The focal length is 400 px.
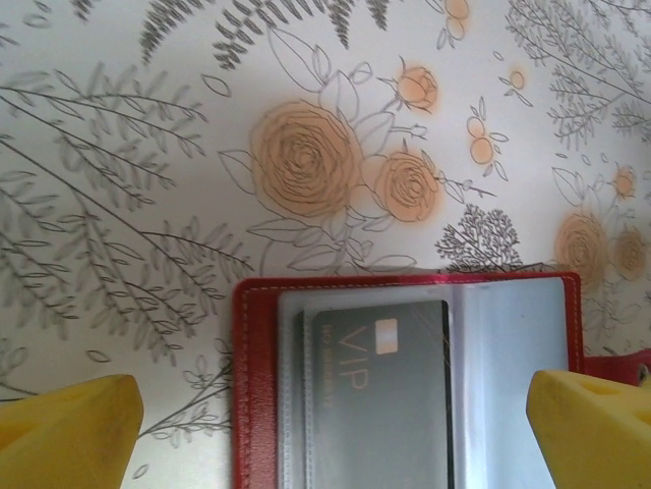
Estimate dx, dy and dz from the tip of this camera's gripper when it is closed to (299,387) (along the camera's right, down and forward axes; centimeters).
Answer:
(-1.1, 1.0, 2.9)

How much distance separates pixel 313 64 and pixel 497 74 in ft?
0.293

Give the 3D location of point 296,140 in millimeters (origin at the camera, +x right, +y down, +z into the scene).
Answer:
(-11, -35, 131)

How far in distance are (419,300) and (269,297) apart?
0.187 feet

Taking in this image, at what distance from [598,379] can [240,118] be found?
0.116 metres

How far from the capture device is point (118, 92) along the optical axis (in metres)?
0.109

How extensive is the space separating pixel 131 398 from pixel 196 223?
0.050m

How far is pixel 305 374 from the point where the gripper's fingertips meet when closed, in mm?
31

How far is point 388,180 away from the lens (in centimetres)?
14.6

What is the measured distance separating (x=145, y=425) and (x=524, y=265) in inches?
6.21

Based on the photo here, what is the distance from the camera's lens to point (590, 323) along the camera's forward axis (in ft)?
0.632

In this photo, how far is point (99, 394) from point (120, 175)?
0.059 meters

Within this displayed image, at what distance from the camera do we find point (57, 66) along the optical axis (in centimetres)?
10.3

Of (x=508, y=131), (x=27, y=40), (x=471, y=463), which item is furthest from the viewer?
(x=508, y=131)

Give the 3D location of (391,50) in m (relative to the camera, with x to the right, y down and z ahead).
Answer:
(0.024, -0.074, 0.149)

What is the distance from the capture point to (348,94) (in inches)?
5.54

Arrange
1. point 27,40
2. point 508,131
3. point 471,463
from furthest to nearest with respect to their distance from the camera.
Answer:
point 508,131 → point 471,463 → point 27,40

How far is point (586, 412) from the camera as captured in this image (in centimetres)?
7.5

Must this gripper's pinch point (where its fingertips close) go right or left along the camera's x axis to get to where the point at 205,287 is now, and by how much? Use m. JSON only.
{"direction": "left", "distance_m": 0.038}

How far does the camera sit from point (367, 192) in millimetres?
142

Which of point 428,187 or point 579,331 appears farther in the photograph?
point 579,331

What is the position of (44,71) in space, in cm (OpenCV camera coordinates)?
(-7.4, -4.5, 10.2)

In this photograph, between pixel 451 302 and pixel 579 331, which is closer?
pixel 451 302

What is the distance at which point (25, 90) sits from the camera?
0.100 metres

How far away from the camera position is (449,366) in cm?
15.1

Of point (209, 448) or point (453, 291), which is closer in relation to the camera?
point (209, 448)

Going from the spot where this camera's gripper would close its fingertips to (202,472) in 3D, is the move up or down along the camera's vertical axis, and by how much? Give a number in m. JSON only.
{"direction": "down", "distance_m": 0.032}
